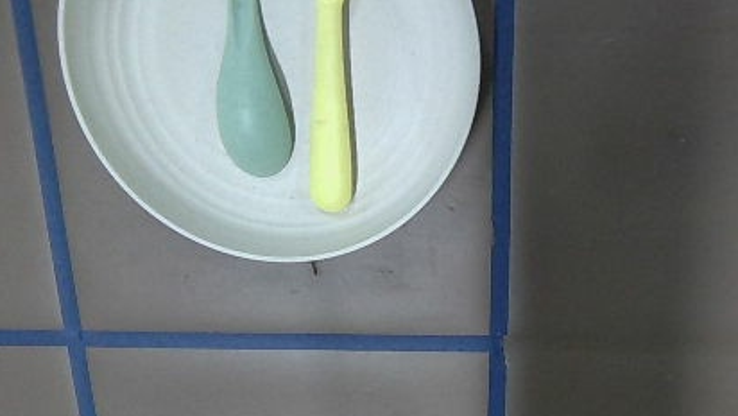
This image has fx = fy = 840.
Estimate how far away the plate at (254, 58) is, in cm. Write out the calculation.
Physical size ≈ 20.4 cm
Endpoints: (61, 58), (479, 58)
Apparent size = 479 - 61 = 418 px
Depth = focal length * physical size / apparent size = 840 * 20.4 / 418 = 41.0 cm
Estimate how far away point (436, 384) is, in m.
0.486
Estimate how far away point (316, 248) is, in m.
0.447
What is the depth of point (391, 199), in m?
0.438
